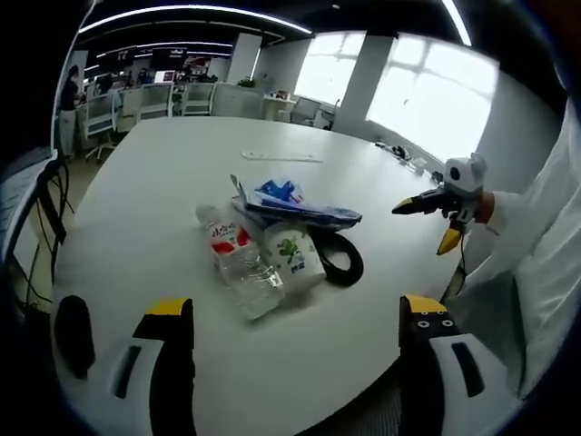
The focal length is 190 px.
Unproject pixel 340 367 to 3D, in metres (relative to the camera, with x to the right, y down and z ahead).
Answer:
(0.052, 0.176, 0.167)

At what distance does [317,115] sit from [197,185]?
329.5 cm

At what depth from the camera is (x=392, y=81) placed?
2103 millimetres

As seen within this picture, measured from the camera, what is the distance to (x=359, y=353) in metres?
0.18

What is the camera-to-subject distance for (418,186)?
35.91 inches

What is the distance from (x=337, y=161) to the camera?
0.75 meters

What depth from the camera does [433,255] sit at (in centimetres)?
40.6

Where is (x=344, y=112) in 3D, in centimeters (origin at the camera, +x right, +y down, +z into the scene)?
(85.2, -184.2, 296.8)

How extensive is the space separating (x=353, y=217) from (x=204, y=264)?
24.8 cm

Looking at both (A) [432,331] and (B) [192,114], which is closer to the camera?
(A) [432,331]

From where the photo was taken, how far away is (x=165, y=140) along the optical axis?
51.0 cm

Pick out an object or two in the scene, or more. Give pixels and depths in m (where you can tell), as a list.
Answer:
- big round white table [162, 209]: 0.282 m
- short white bottle [292, 255]: 0.221 m
- black cable [344, 259]
- thin flat white strip [280, 158]: 0.591 m
- white sleeve [536, 245]
- clear plastic bottle [238, 261]

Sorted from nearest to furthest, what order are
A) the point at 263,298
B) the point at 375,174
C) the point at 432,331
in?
the point at 432,331 → the point at 263,298 → the point at 375,174

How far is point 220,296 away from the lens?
20.5cm

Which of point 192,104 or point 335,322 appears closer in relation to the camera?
point 335,322

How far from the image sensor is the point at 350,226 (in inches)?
12.58

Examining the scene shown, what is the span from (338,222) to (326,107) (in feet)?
12.24

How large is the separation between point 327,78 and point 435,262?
408.0cm
